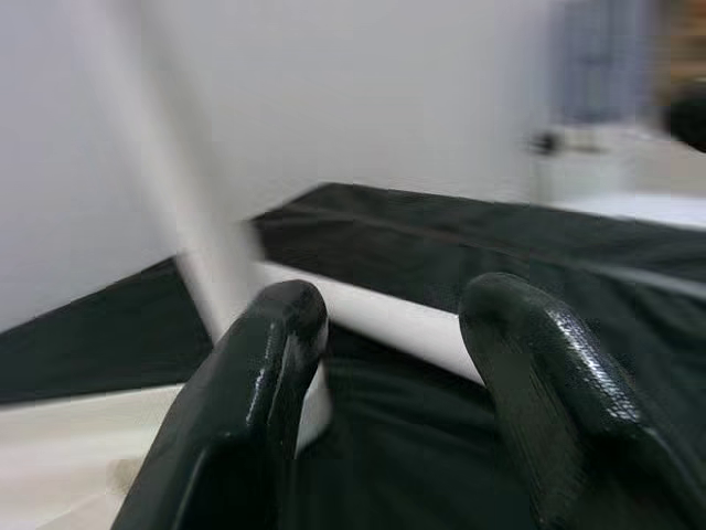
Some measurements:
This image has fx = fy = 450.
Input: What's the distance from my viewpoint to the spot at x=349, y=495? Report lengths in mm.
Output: 234 mm
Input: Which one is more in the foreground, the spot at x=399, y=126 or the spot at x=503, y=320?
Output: the spot at x=503, y=320
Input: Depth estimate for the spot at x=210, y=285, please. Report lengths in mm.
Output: 248 mm
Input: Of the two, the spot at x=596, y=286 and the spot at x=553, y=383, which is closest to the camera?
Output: the spot at x=553, y=383
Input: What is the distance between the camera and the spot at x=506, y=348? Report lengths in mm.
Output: 78 mm
